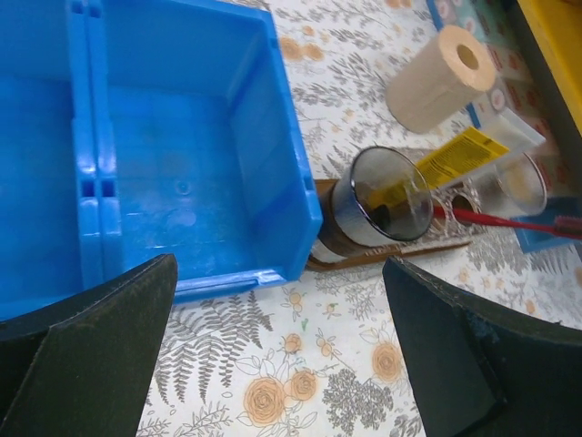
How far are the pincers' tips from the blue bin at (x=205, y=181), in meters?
0.234 meters.
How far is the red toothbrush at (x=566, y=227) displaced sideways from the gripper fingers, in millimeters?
Right: 246 millimeters.
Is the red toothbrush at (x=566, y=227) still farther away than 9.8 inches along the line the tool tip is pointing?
No.
